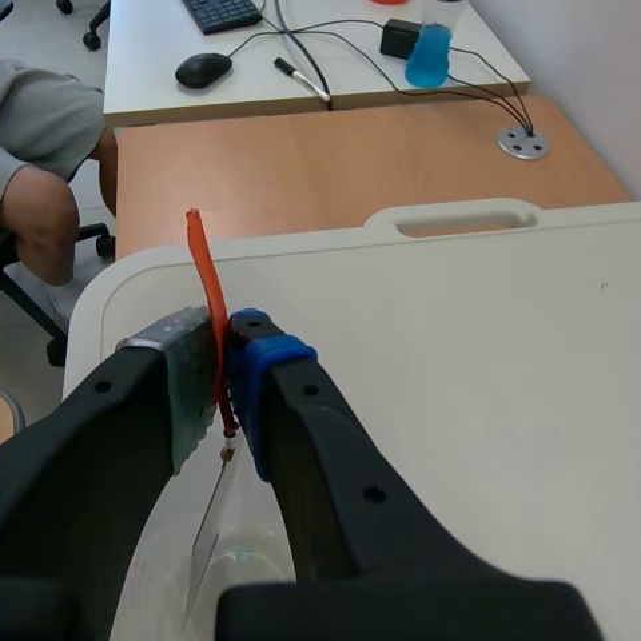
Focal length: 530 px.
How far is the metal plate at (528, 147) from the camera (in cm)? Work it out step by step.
True span ≈ 7.5 cm
Edges: (498, 136), (549, 151)
Apparent span = sqrt((549 - 498)^2 + (151 - 136)^2) = 53 px
Distance = focal length * true span / apparent span = 530 * 7.5 / 53 = 75.0 cm
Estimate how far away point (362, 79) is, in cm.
83.4
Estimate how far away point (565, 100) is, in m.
0.806
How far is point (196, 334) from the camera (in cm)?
11.5
